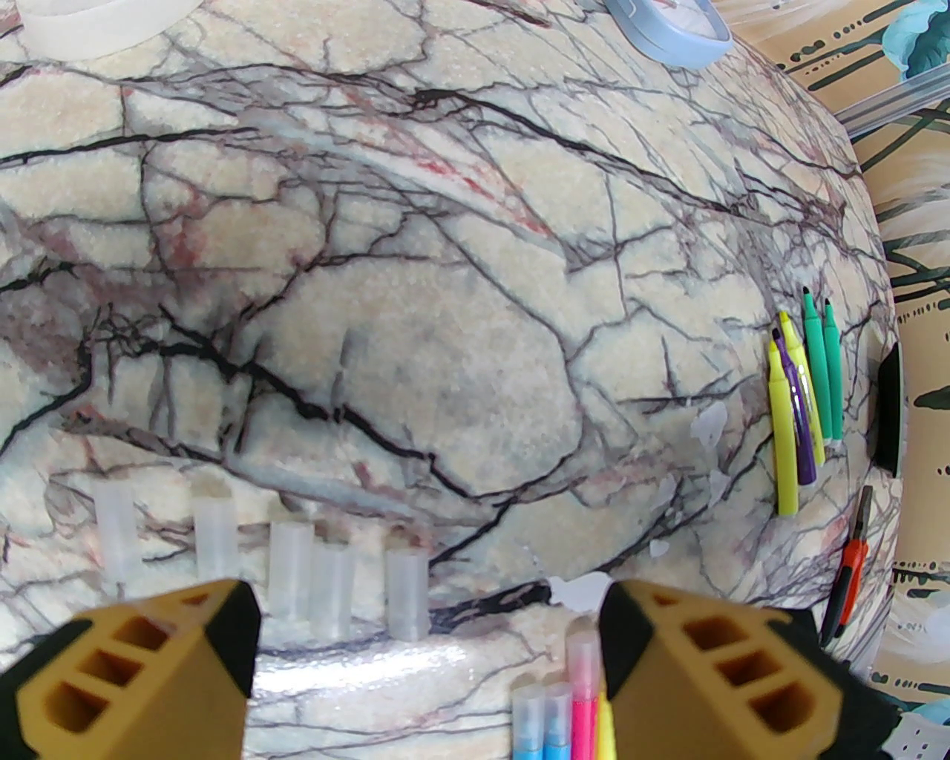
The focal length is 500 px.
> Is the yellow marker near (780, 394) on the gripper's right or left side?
Right.
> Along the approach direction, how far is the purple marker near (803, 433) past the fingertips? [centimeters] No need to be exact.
Approximately 14 cm.
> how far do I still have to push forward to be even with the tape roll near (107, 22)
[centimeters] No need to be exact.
Approximately 13 cm.
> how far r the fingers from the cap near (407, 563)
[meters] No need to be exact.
Approximately 0.09 m.
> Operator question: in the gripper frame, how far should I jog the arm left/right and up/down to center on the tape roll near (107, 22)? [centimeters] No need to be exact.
Left: 13 cm; up: 15 cm.
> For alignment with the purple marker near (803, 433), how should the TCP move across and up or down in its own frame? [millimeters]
Right: 267 mm; down: 78 mm.
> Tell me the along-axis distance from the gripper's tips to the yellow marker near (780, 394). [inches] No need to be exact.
Approximately 6 in.
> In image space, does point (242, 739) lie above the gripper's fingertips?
No.
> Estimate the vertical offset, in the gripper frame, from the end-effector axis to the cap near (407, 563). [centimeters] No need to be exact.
Down: 7 cm.
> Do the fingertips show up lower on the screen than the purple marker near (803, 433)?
Yes.
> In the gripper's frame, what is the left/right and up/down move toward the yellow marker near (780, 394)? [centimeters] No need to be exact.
Right: 24 cm; down: 5 cm.
